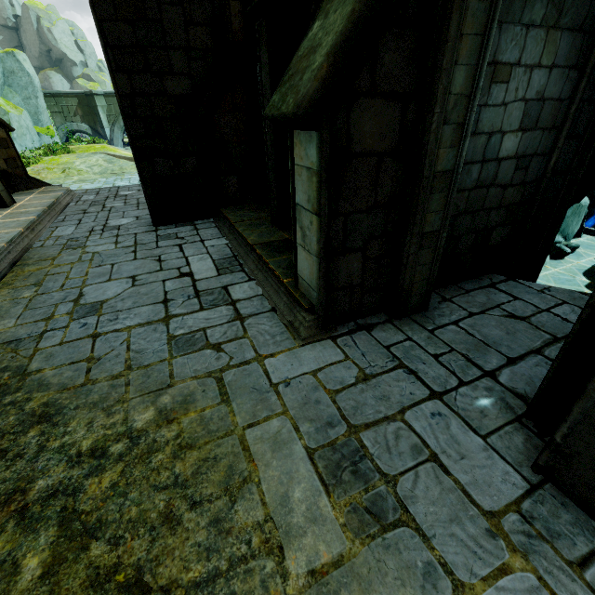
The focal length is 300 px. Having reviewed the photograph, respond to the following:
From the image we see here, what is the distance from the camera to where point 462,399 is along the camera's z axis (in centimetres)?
291

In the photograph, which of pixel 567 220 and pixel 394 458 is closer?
pixel 394 458

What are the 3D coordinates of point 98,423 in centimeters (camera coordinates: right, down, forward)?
(-187, 118, 279)

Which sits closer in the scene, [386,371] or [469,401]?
[469,401]

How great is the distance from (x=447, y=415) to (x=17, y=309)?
607 cm

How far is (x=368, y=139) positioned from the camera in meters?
2.90

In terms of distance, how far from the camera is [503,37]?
3.14m

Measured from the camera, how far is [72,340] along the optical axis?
387 centimetres

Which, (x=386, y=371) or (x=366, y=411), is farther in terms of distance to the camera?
(x=386, y=371)

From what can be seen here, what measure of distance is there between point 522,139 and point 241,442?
197 inches

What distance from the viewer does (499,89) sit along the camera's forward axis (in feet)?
11.2

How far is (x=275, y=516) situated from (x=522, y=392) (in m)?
2.61

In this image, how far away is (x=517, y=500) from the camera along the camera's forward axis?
2145 millimetres

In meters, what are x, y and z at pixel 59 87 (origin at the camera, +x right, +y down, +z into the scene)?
(-39.27, -34.66, 49.19)

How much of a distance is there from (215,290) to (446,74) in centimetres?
396

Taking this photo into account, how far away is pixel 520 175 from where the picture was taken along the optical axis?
13.9 feet

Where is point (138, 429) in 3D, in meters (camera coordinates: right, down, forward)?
(-1.46, 1.21, 2.73)

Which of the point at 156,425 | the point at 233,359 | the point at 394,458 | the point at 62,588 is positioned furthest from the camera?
the point at 233,359

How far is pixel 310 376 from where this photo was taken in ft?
10.6

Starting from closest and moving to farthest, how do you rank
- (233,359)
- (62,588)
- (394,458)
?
(62,588)
(394,458)
(233,359)

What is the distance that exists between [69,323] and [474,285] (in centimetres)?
611

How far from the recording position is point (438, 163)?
3096mm

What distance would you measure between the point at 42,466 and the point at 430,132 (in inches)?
180
